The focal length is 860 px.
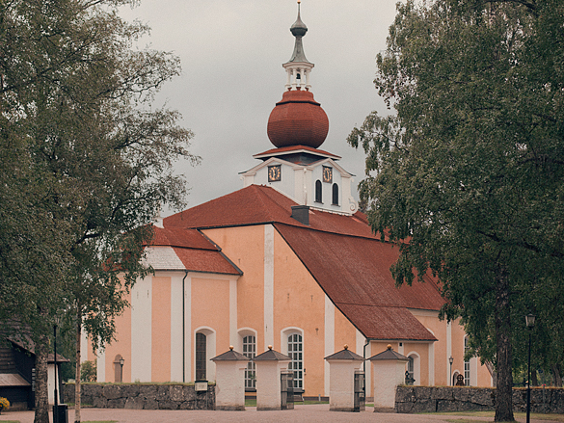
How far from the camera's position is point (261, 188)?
194ft

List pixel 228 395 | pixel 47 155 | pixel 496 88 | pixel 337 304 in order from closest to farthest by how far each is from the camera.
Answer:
pixel 496 88 → pixel 47 155 → pixel 228 395 → pixel 337 304

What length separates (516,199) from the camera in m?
20.1

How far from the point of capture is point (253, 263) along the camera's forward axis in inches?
2025

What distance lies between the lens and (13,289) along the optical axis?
661 inches

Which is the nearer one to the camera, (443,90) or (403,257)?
(443,90)

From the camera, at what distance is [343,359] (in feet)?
114

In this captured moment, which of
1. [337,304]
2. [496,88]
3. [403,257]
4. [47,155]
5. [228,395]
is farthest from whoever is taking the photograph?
[337,304]

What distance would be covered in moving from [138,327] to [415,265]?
2407cm

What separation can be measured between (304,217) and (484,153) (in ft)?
119

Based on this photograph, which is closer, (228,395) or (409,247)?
(409,247)

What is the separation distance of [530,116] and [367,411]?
63.9 ft

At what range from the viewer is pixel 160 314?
4779 centimetres

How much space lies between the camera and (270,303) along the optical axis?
50.1 meters

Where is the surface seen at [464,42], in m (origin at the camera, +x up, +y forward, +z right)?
(4.16, 21.03, 4.49)

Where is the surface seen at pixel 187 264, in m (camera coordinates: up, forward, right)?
(-3.02, 48.78, -5.38)

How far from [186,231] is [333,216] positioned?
13442mm

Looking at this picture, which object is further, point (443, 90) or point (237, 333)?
point (237, 333)

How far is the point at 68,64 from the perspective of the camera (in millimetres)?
18942

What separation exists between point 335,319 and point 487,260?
22198 mm

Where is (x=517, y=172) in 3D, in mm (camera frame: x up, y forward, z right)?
(866, 19168, 5280)

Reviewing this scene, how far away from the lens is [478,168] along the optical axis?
18828 mm

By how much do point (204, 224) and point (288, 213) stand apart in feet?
18.0
